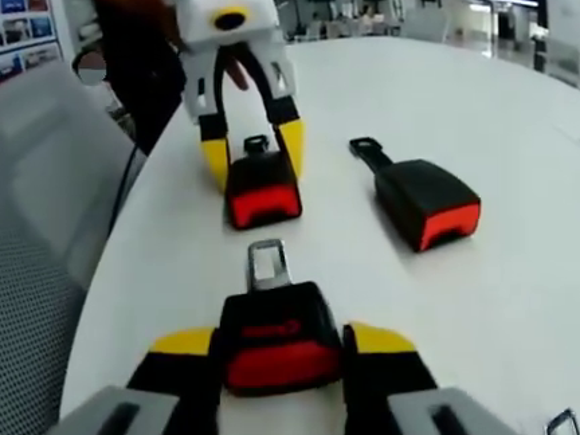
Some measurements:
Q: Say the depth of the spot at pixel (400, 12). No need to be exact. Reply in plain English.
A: About 426 centimetres.
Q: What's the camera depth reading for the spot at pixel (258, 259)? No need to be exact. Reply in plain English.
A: It's roughly 17 centimetres from the lens.
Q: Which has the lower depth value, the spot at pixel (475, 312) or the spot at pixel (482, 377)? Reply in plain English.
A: The spot at pixel (482, 377) is nearer the lens.
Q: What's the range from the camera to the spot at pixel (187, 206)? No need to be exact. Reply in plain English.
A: Close to 23 centimetres.
